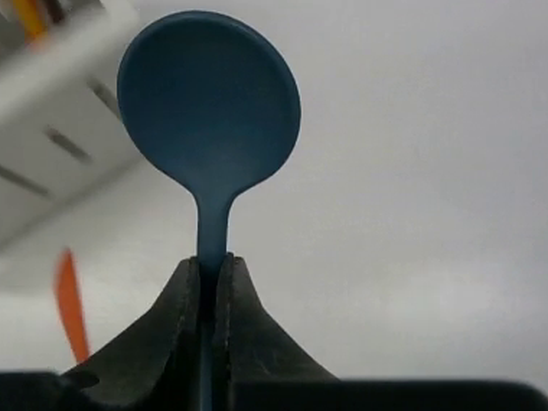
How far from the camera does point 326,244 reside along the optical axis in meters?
0.331

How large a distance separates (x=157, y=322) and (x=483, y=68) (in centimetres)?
30.5

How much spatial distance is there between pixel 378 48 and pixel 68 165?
0.196m

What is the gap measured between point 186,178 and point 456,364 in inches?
9.37

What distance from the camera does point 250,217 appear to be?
336mm

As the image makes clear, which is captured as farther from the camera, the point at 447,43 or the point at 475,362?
the point at 447,43

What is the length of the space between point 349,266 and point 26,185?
0.182 metres

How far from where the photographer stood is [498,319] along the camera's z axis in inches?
12.55

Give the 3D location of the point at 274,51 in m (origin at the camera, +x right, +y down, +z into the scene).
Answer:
(0.000, -0.034, 0.124)

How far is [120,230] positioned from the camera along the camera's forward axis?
338 mm

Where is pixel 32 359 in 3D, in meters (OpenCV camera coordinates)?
(-0.142, 0.091, 0.326)

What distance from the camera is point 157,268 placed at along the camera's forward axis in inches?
13.10

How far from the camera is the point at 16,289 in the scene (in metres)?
0.334

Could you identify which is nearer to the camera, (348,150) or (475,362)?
(475,362)

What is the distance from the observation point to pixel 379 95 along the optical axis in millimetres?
346

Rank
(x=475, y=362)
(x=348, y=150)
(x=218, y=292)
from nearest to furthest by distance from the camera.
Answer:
(x=218, y=292)
(x=475, y=362)
(x=348, y=150)

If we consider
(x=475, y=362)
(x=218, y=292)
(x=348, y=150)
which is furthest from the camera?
(x=348, y=150)

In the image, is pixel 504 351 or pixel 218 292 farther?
pixel 504 351

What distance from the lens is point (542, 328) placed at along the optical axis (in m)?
0.317

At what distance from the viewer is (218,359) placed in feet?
0.275

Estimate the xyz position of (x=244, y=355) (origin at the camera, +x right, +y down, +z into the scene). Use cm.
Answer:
(-0.4, 2.2, 8.3)

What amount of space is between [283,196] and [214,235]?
0.670 feet

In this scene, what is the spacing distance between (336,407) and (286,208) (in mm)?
303
